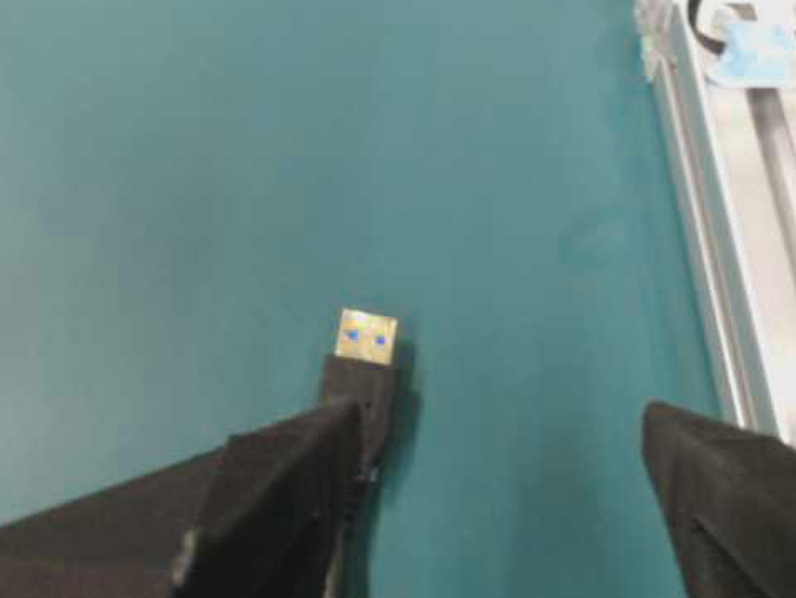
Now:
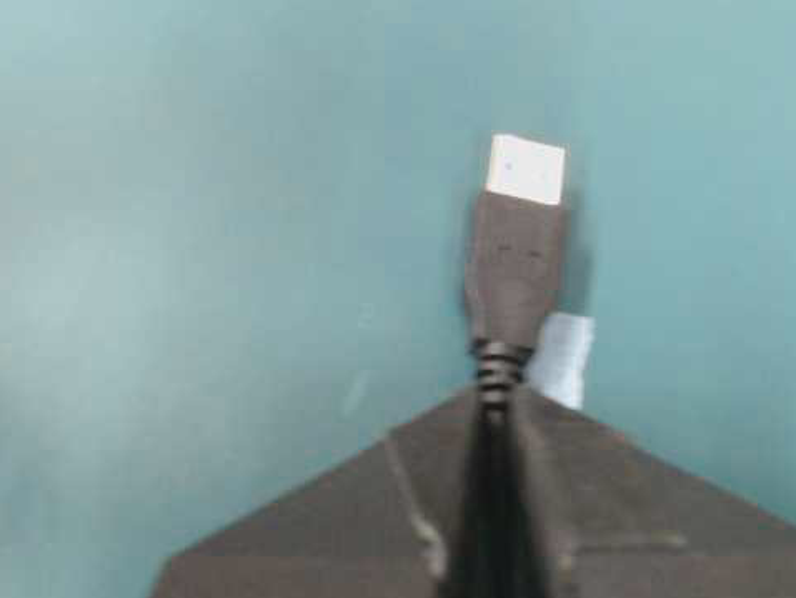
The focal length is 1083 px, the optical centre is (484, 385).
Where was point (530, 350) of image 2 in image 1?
[364, 494]
